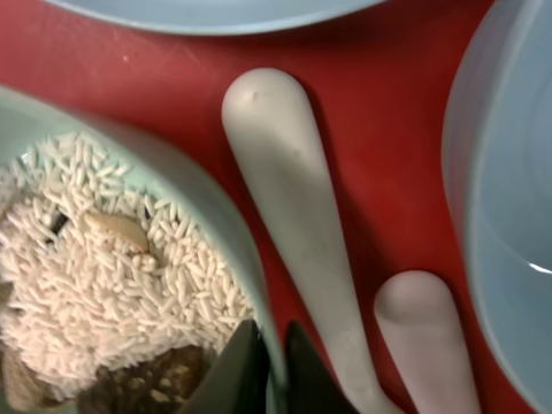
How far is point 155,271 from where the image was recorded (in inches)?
4.00

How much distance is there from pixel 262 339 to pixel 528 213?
7.5 centimetres

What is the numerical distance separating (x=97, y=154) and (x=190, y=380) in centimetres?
6.6

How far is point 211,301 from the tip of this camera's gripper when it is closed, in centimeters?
1.9

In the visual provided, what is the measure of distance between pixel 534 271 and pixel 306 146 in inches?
2.76

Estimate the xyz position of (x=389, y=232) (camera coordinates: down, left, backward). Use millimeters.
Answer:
(7, -32, -107)

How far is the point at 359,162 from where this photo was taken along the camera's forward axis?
0.101m

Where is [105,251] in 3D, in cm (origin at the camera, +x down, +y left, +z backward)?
(1.2, 4.7, -10.1)

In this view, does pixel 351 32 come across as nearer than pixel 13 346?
Yes

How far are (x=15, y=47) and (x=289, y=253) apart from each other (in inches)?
3.70

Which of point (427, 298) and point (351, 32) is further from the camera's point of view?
point (427, 298)

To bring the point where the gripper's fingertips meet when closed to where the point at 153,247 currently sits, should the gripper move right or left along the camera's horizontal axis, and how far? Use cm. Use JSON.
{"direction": "left", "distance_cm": 3.2}

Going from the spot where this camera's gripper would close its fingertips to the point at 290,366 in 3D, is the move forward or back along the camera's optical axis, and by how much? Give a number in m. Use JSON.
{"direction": "back", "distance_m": 0.022}

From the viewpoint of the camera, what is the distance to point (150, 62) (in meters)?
0.097

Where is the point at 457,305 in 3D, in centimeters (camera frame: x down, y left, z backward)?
(3.0, -5.5, -11.3)

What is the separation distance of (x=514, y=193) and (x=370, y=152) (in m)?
0.038

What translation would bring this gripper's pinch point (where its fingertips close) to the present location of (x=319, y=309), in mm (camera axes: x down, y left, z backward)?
(-2, -15, -21)

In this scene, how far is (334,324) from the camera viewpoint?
11.7 cm

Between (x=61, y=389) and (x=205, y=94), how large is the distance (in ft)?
0.325

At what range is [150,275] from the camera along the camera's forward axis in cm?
10.2

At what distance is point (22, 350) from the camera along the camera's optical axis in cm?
11.2

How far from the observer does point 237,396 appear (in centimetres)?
6.1

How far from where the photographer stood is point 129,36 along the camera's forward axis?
96mm

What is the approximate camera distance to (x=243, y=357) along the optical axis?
72mm
